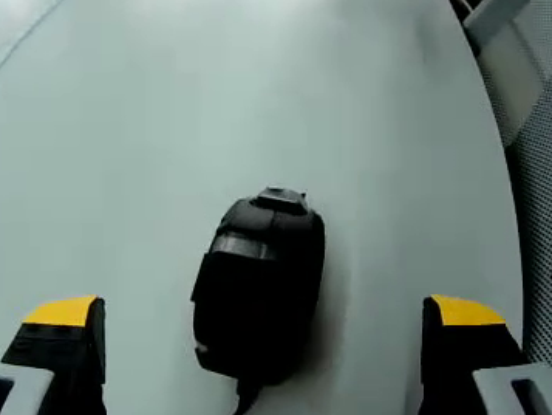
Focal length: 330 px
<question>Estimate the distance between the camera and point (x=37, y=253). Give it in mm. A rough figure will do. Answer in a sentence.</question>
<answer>It's 194 millimeters away.</answer>
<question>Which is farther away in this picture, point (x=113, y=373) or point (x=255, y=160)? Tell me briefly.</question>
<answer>Point (x=255, y=160), I'd say.</answer>
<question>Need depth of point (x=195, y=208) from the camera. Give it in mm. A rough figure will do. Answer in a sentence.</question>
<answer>That's 214 millimeters.</answer>
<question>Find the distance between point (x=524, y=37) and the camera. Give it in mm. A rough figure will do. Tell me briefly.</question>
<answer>Maybe 245 millimeters.</answer>
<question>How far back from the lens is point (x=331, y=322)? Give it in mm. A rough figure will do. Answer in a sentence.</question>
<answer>It's roughly 182 millimeters from the lens.</answer>
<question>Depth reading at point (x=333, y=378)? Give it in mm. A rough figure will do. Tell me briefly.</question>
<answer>Depth: 168 millimeters.</answer>
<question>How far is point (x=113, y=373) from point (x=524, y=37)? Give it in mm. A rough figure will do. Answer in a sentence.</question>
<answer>I get 473 millimeters.</answer>
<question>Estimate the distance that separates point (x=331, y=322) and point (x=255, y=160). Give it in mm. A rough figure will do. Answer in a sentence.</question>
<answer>My estimate is 121 millimeters.</answer>
